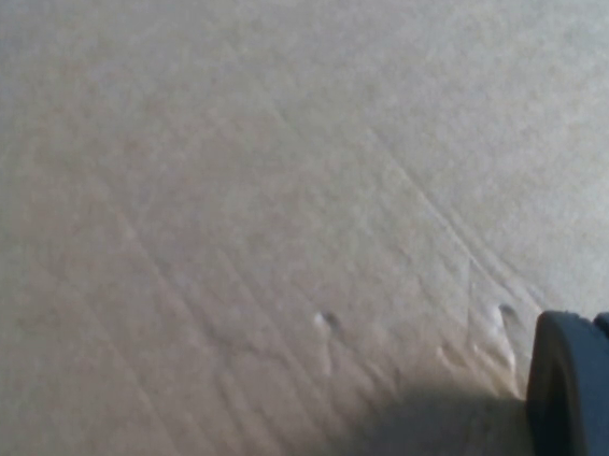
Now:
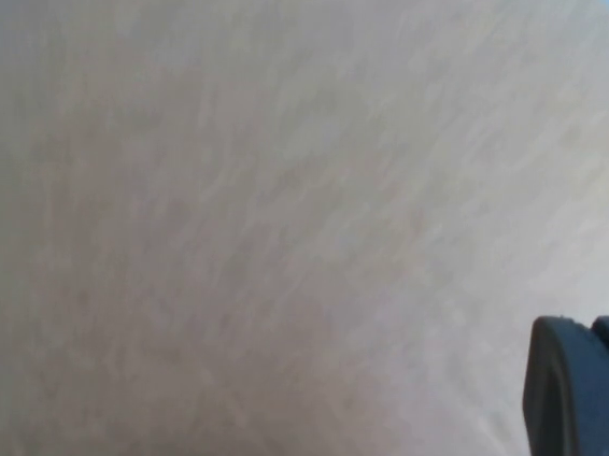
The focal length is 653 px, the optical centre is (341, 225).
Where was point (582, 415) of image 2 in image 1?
on the gripper
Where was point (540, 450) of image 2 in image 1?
on the gripper
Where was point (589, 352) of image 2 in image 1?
on the gripper
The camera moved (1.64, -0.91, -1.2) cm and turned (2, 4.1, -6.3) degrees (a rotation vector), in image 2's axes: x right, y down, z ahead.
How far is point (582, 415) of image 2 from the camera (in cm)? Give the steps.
In image 1: it moves with the camera, so can't triangulate
Depth by eye ≈ 8.5 cm
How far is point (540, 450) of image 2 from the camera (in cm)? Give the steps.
In image 1: it moves with the camera, so can't triangulate
Depth by eye ≈ 10.9 cm
